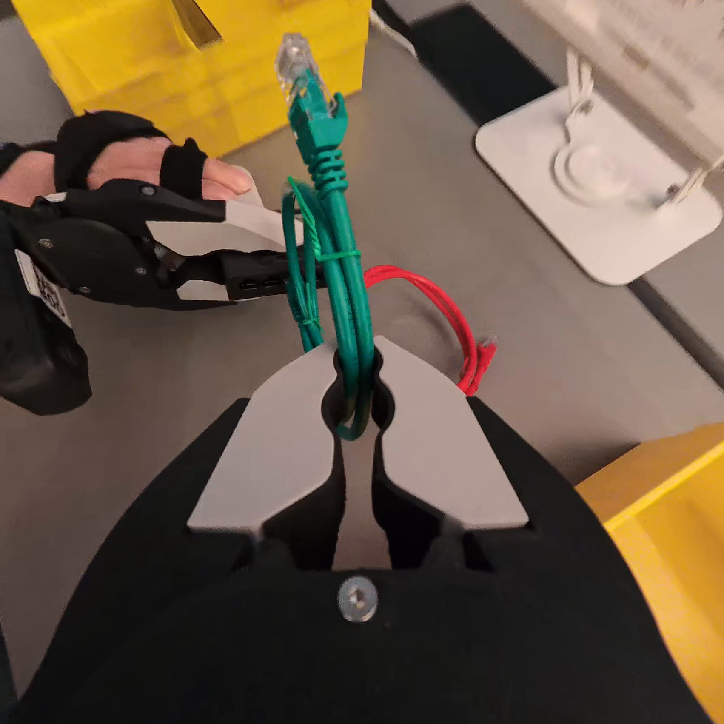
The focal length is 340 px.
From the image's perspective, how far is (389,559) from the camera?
0.259 metres

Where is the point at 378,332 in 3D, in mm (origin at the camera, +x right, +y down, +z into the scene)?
(15, -27, 312)

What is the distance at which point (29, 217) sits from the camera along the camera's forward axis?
6.71 inches

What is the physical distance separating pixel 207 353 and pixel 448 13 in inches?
20.60

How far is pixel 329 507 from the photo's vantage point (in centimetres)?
7.2

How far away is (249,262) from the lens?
0.701 ft

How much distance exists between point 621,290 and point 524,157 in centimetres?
17.3

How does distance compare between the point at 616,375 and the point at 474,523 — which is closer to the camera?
the point at 474,523

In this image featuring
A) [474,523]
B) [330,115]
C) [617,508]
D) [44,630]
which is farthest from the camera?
[44,630]

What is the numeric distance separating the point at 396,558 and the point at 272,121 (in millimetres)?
435

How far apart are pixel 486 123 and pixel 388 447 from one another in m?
0.441

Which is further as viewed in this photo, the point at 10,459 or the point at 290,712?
the point at 10,459

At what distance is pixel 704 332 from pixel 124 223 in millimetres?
458

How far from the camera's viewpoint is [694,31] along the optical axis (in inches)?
7.62

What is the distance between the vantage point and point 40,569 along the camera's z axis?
257 millimetres

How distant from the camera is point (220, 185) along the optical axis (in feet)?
0.664

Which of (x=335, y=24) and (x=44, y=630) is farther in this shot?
(x=335, y=24)

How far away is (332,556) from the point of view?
0.258 metres

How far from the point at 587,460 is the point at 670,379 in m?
0.108

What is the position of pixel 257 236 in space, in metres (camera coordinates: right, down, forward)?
(-0.061, -0.074, 0.201)

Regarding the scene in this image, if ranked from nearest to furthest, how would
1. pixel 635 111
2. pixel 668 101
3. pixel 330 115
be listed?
pixel 330 115, pixel 668 101, pixel 635 111

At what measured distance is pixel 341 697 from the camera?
42 mm

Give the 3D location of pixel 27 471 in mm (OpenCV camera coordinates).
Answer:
(-269, 88, 277)
